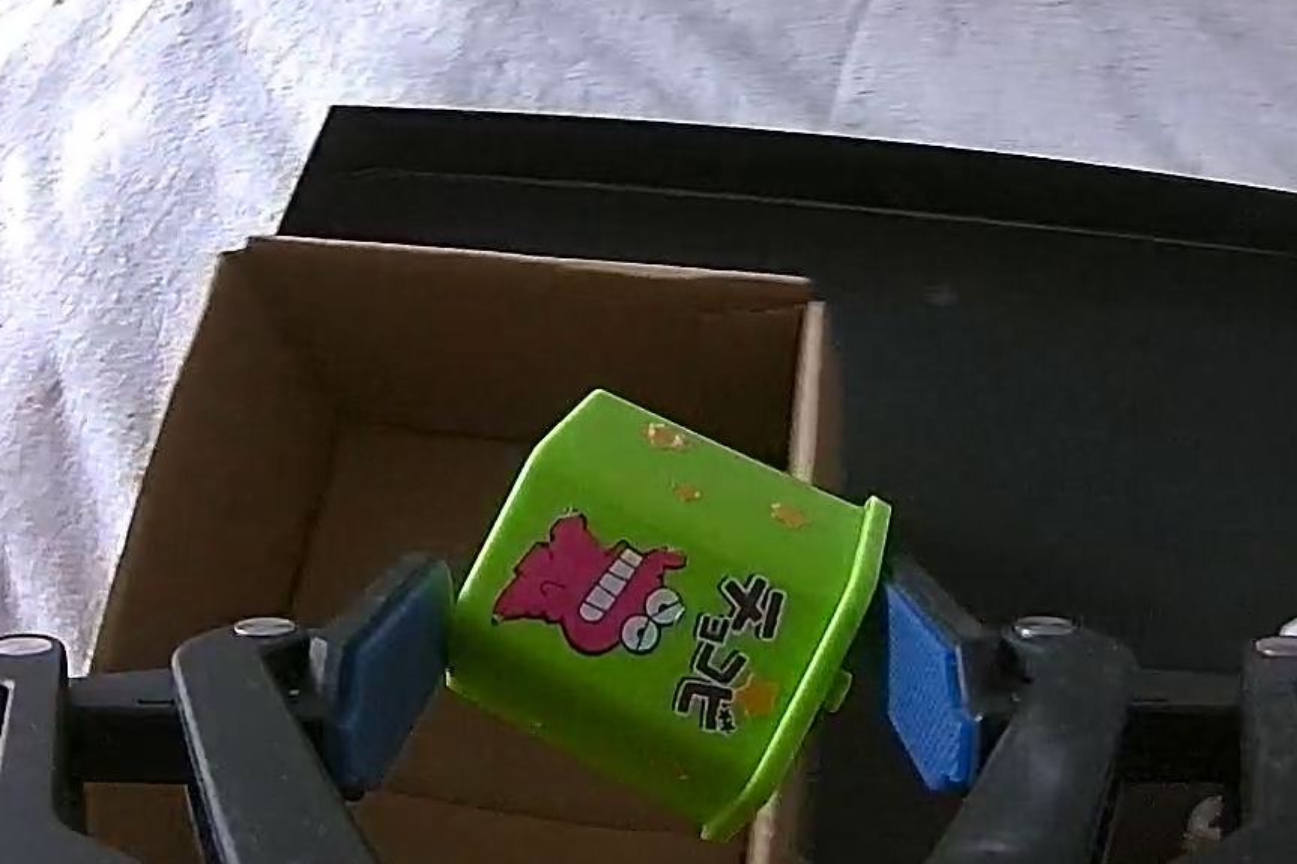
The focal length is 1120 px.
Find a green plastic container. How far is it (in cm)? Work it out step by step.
Location: (663, 601)
Endpoints: (590, 764), (746, 457)
Span in pixels = sqrt((746 - 590)^2 + (764 - 457)^2) = 344 px
Real span ≈ 4.0 cm
Depth = focal length * real span / span in pixels = 1120 * 4.0 / 344 = 13.0 cm
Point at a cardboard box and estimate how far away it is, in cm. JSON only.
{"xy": [362, 397], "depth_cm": 30.7}
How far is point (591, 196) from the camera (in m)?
0.377
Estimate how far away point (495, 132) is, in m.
0.367
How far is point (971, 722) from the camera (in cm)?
9.3
